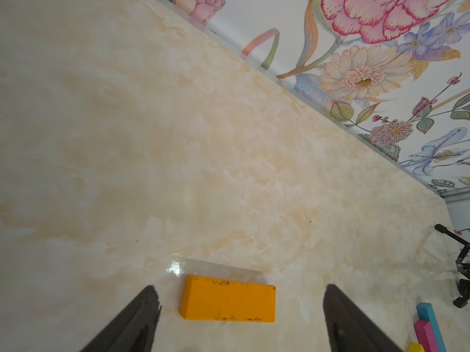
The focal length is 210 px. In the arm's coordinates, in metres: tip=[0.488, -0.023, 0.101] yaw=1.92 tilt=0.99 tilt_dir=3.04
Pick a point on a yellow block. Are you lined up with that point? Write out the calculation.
Yellow block: pixel (217, 299)
Where the gripper would land if it went straight down: (178, 286)
Offset right in the image ≈ 0.029 m
Offset up in the image ≈ -0.009 m
Image right, in the arm's axes = (cos(yaw), sin(yaw)) = (cos(1.92), sin(1.92)) = (-0.342, 0.940)
Image up, in the arm's axes = (-sin(yaw), cos(yaw)) = (-0.940, -0.342)
Move = offset right × image right + offset up × image up = 0.029 × (-0.342, 0.940) + (-0.009) × (-0.940, -0.342) = (-0.001, 0.030) m
New position = tip + move = (0.488, -0.023) + (-0.001, 0.030) = (0.487, 0.007) m
Length of the move = √((-0.001)² + 0.030²) = 0.030 m
Lined up (within 0.02 m)? 0.030 ≥ 0.02, so no
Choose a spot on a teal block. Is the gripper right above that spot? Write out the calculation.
Teal block: pixel (425, 307)
Where the gripper would land if it went straight down: (178, 286)
Offset right in the image ≈ 0.437 m
Offset up in the image ≈ -0.047 m
Image right, in the arm's axes = (cos(yaw), sin(yaw)) = (cos(1.92), sin(1.92)) = (-0.342, 0.940)
Image up, in the arm's axes = (-sin(yaw), cos(yaw)) = (-0.940, -0.342)
Move = offset right × image right + offset up × image up = 0.437 × (-0.342, 0.940) + (-0.047) × (-0.940, -0.342) = (-0.105, 0.427) m
New position = tip + move = (0.488, -0.023) + (-0.105, 0.427) = (0.383, 0.404) m
Length of the move = √((-0.105)² + 0.427²) = 0.440 m
Lined up (within 0.02 m)? 0.440 ≥ 0.02, so no
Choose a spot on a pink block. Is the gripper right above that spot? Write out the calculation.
Pink block: pixel (422, 326)
Where the gripper would land if it went straight down: (178, 286)
Offset right in the image ≈ 0.409 m
Offset up in the image ≈ -0.071 m
Image right, in the arm's axes = (cos(yaw), sin(yaw)) = (cos(1.92), sin(1.92)) = (-0.342, 0.940)
Image up, in the arm's axes = (-sin(yaw), cos(yaw)) = (-0.940, -0.342)
Move = offset right × image right + offset up × image up = 0.409 × (-0.342, 0.940) + (-0.071) × (-0.940, -0.342) = (-0.073, 0.409) m
New position = tip + move = (0.488, -0.023) + (-0.073, 0.409) = (0.415, 0.386) m
Length of the move = √((-0.073)² + 0.409²) = 0.415 m
Lined up (within 0.02 m)? 0.415 ≥ 0.02, so no
